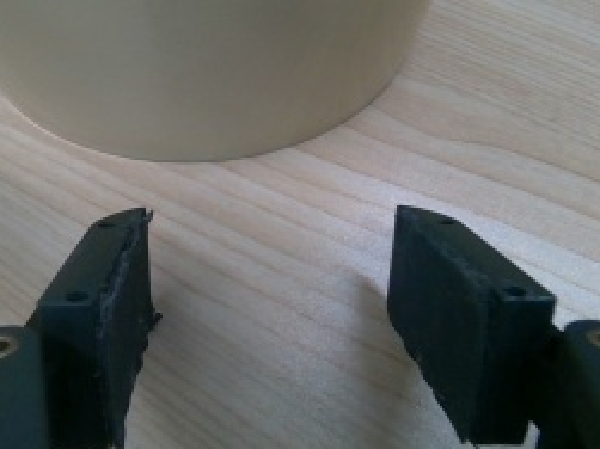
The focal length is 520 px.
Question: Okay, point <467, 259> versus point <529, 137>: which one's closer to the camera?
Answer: point <467, 259>

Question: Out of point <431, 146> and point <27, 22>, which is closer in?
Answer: point <27, 22>

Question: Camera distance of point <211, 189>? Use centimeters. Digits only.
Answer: 12.3

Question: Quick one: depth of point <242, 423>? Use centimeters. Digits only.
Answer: 9.8

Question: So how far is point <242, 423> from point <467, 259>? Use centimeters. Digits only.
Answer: 5.2

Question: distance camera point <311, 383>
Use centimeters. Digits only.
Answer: 10.4

